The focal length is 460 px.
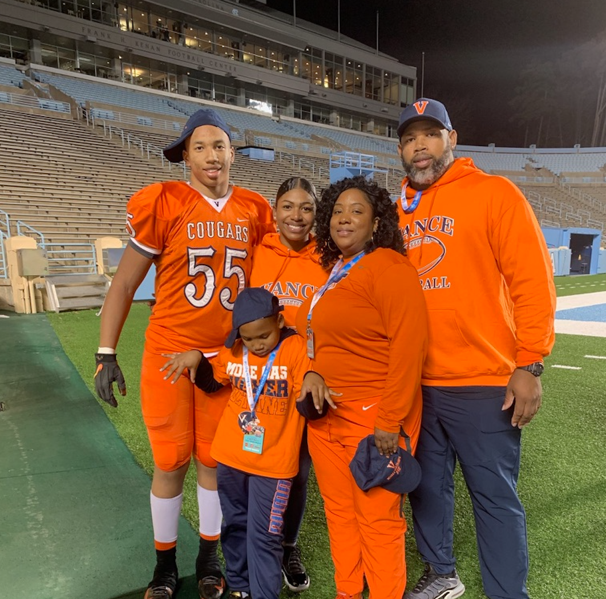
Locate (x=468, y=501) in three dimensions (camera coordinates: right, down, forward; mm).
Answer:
(1077, 1315, 3020)

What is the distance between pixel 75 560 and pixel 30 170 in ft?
56.5

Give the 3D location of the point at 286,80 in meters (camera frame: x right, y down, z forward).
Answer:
(-1.24, -16.69, 35.22)

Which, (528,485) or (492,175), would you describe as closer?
(492,175)

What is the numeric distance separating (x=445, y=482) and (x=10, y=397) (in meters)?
4.56

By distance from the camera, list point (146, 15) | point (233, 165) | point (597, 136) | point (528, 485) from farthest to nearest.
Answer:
point (597, 136), point (146, 15), point (233, 165), point (528, 485)

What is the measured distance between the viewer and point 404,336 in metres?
1.70

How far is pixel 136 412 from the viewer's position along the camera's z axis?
4.47 m

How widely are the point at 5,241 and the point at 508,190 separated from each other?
412 inches

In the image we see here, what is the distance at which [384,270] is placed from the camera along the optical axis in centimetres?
174

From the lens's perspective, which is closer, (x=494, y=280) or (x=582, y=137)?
(x=494, y=280)

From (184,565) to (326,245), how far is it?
70.7 inches

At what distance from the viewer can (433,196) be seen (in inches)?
80.3

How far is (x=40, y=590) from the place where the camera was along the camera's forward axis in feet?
7.16

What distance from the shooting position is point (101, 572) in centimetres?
231

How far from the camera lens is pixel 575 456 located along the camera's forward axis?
3.50 m

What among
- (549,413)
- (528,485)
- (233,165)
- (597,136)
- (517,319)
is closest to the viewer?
(517,319)

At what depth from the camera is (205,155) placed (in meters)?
2.10

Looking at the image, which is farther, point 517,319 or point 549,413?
point 549,413

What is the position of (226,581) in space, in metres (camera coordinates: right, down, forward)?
(-0.35, 1.30, 2.13)

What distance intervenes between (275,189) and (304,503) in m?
21.1

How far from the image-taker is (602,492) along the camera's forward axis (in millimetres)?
2967

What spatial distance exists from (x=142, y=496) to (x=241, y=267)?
1.85 meters
